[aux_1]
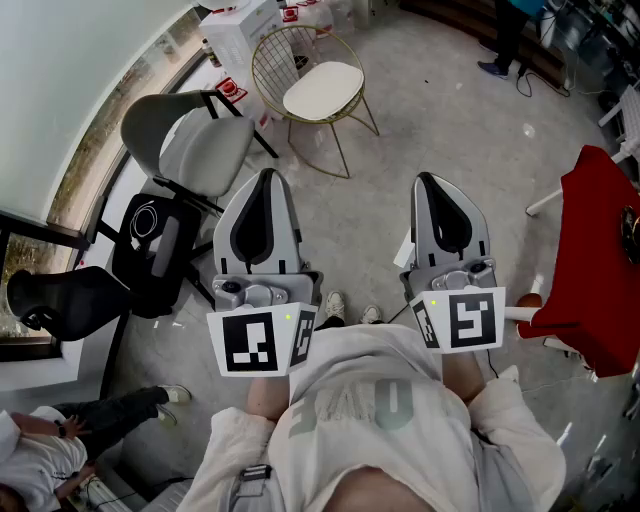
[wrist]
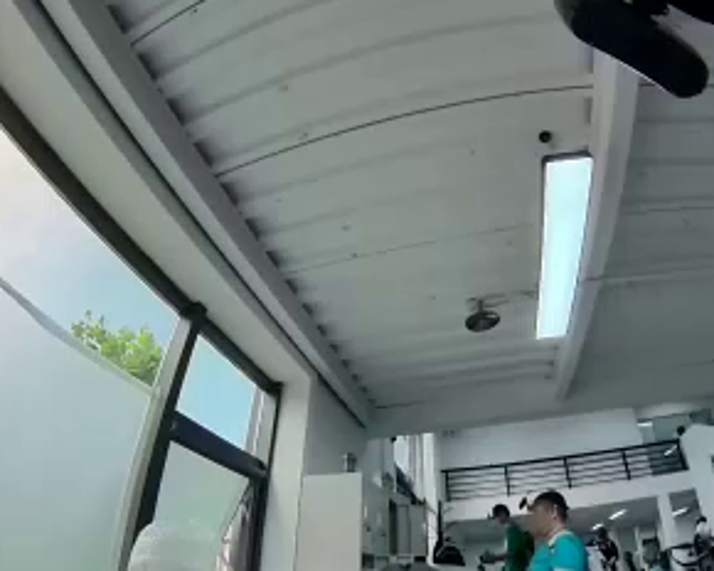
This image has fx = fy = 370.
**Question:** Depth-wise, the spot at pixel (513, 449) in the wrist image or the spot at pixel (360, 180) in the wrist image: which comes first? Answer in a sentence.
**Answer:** The spot at pixel (360, 180) in the wrist image is closer.

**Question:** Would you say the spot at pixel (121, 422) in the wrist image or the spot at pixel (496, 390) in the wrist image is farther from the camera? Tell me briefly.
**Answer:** The spot at pixel (496, 390) in the wrist image.

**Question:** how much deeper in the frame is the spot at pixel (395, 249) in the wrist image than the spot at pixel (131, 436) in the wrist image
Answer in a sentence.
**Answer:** The gap is 0.64 m.

